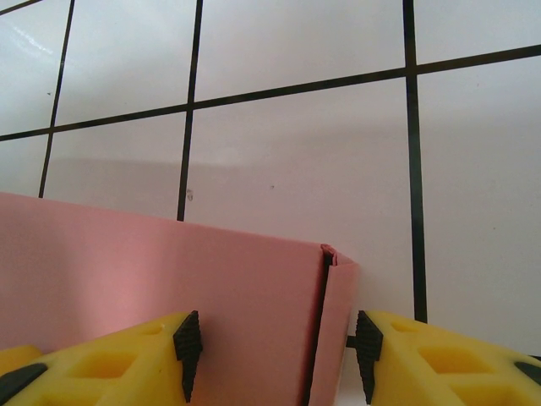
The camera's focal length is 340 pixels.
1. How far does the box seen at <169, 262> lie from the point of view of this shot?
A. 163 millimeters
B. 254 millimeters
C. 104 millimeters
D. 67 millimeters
C.
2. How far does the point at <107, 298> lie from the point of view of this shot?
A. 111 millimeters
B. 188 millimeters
A.
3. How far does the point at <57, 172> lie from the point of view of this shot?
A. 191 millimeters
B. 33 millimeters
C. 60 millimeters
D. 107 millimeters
A.
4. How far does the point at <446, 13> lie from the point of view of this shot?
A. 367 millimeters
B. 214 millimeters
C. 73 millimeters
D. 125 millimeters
D.
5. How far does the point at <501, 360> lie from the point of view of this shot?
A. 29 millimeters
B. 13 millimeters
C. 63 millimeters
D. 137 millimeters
C.
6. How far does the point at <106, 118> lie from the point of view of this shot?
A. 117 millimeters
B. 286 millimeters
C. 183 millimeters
C.
